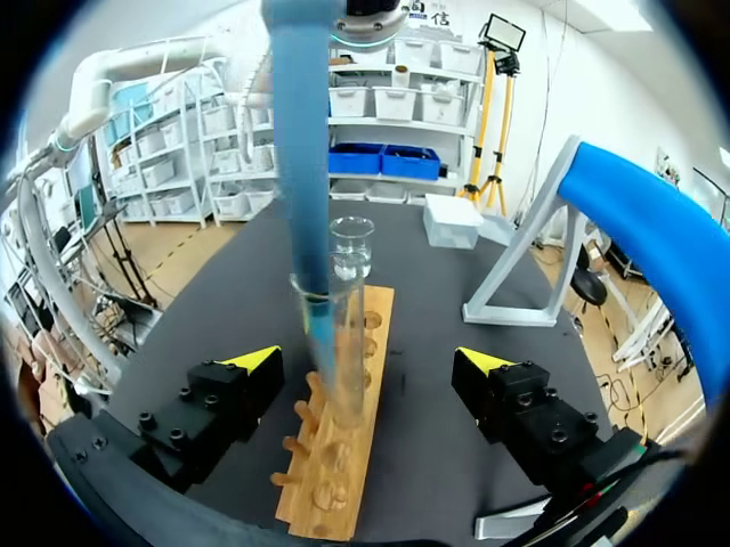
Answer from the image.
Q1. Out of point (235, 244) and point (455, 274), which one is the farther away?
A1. Point (235, 244).

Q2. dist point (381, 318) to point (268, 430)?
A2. ~0.168 meters.

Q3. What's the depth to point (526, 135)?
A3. ~1.694 meters.

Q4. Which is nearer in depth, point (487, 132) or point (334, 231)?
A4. Point (334, 231).

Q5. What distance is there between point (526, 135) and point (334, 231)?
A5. ~2.374 meters.

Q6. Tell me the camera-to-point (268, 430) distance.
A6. ~0.188 meters.

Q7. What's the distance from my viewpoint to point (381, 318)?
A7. ~0.214 meters.

